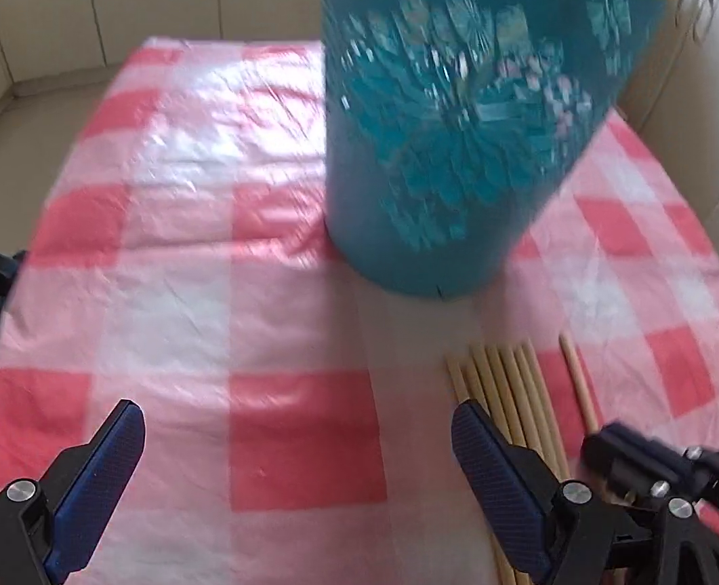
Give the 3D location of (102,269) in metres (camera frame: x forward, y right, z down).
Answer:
(0.171, -0.121, -0.011)

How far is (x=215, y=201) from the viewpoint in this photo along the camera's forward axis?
0.681ft

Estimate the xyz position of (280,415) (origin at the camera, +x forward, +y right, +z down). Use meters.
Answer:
(0.152, -0.029, 0.047)

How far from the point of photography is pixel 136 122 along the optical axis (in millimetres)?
235

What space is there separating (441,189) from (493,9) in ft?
0.22

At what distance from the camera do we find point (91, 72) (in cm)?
96.8

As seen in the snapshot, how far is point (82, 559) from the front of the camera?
0.06 meters

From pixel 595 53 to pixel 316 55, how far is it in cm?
29.5

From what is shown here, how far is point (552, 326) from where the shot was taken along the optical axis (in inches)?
7.92

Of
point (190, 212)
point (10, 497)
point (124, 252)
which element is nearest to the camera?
point (10, 497)

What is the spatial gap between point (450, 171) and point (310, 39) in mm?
1122

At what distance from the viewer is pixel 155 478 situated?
0.416ft

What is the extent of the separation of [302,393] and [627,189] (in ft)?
1.01

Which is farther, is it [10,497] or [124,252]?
[124,252]

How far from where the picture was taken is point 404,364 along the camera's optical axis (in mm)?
176

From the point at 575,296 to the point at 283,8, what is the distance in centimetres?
108.7

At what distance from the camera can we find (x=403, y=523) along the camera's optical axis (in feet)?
0.45

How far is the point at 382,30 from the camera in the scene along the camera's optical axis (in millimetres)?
102

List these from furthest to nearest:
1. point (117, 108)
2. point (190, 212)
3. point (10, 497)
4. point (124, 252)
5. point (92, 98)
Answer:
point (92, 98) > point (117, 108) > point (190, 212) > point (124, 252) > point (10, 497)

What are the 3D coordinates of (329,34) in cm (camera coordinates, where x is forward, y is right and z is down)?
(12.4, -0.7, -8.8)

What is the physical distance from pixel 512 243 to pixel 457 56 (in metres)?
0.10

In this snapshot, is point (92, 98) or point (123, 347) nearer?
point (123, 347)
